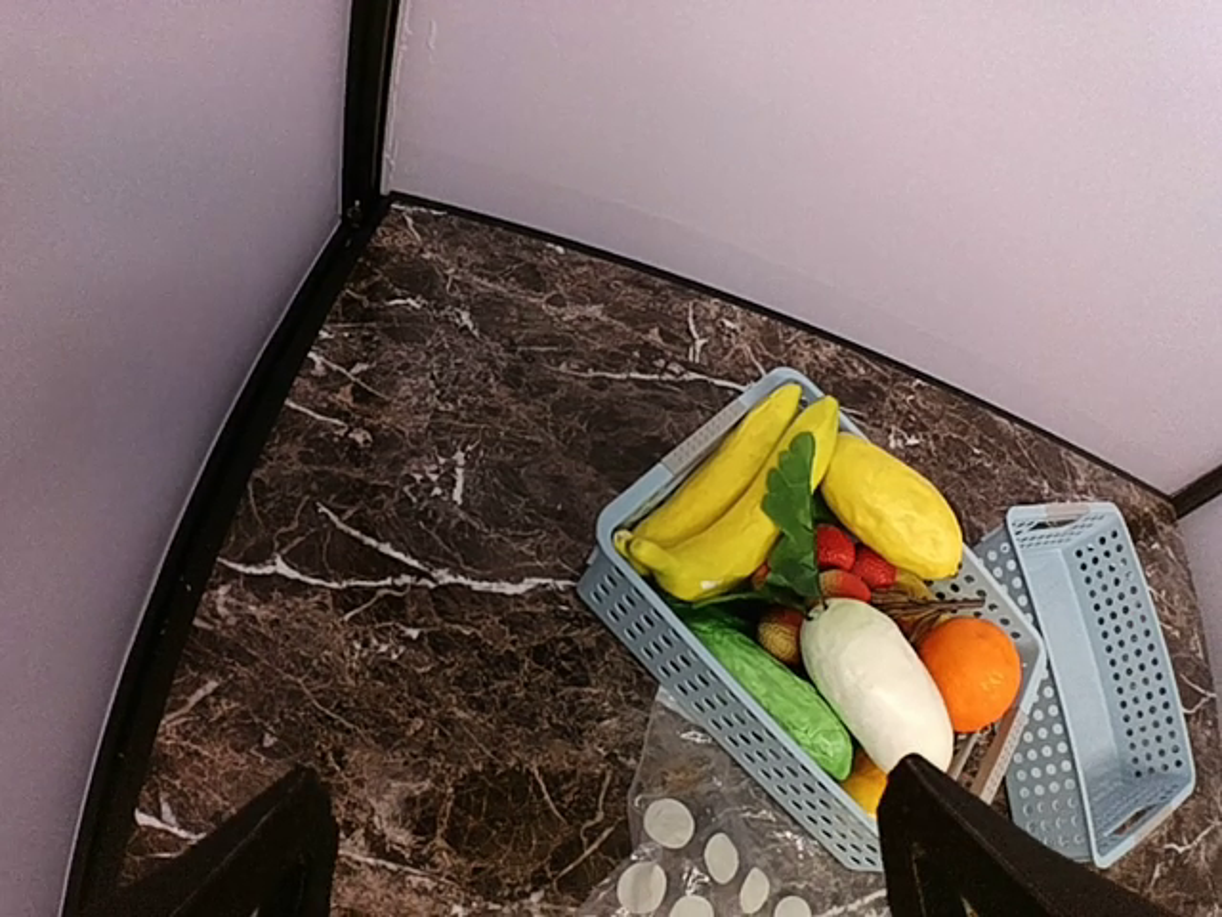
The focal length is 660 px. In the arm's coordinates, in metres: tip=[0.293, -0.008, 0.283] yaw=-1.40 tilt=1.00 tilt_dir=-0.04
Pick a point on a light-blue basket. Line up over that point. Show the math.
Light-blue basket: pixel (613, 591)
Where the gripper would land: (451, 814)
Error right in the image ≈ 0.075 m
Error up in the image ≈ 0.122 m
Image right, in the arm's axes = (cos(yaw), sin(yaw)) = (cos(-1.40), sin(-1.40)) = (0.170, -0.985)
Image up, in the arm's axes = (-sin(yaw), cos(yaw)) = (0.985, 0.170)
Move = error right × image right + error up × image up = 0.075 × (0.170, -0.985) + 0.122 × (0.985, 0.170) = (0.133, -0.053) m
Goal = tip + move = (0.293, -0.008) + (0.133, -0.053) = (0.426, -0.061) m
Distance to move = √(0.133² + (-0.053)²) = 0.143 m
Lined up already (within 0.02 m)? 0.143 ≥ 0.02, so no
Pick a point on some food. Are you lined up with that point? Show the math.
Food: pixel (969, 658)
Where the gripper would land: (451, 814)
Error right in the image ≈ 0.287 m
Error up in the image ≈ 0.073 m
Image right, in the arm's axes = (cos(yaw), sin(yaw)) = (cos(-1.40), sin(-1.40)) = (0.170, -0.985)
Image up, in the arm's axes = (-sin(yaw), cos(yaw)) = (0.985, 0.170)
Move = error right × image right + error up × image up = 0.287 × (0.170, -0.985) + 0.073 × (0.985, 0.170) = (0.121, -0.270) m
Goal = tip + move = (0.293, -0.008) + (0.121, -0.270) = (0.414, -0.278) m
Distance to move = √(0.121² + (-0.270)²) = 0.296 m
Lined up (within 0.02 m)? 0.296 ≥ 0.02, so no
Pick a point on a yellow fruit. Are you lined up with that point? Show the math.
Yellow fruit: pixel (875, 495)
Where the gripper would land: (451, 814)
Error right in the image ≈ 0.224 m
Error up in the image ≈ 0.173 m
Image right, in the arm's axes = (cos(yaw), sin(yaw)) = (cos(-1.40), sin(-1.40)) = (0.170, -0.985)
Image up, in the arm's axes = (-sin(yaw), cos(yaw)) = (0.985, 0.170)
Move = error right × image right + error up × image up = 0.224 × (0.170, -0.985) + 0.173 × (0.985, 0.170) = (0.208, -0.191) m
Goal = tip + move = (0.293, -0.008) + (0.208, -0.191) = (0.501, -0.199) m
Distance to move = √(0.208² + (-0.191)²) = 0.282 m
Lined up (within 0.02 m)? 0.282 ≥ 0.02, so no
